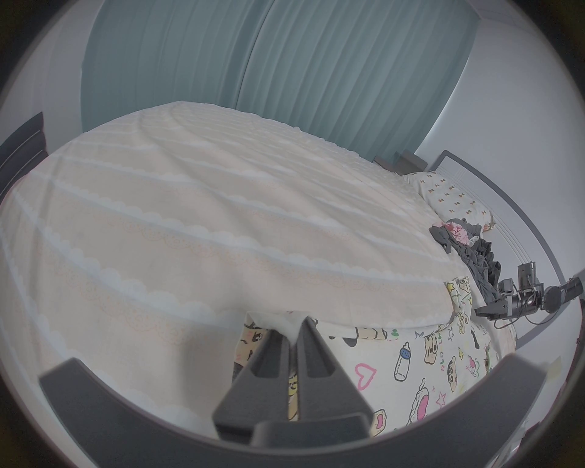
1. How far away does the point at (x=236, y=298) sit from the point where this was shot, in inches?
About 4.7 in.
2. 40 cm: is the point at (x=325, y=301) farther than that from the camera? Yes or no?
No.
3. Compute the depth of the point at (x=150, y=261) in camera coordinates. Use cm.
About 10.8 cm.
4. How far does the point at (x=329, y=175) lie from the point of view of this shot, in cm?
About 40.7 cm.
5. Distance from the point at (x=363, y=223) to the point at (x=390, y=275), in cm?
About 11.1 cm.
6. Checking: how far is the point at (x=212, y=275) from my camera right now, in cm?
About 12.5 cm.
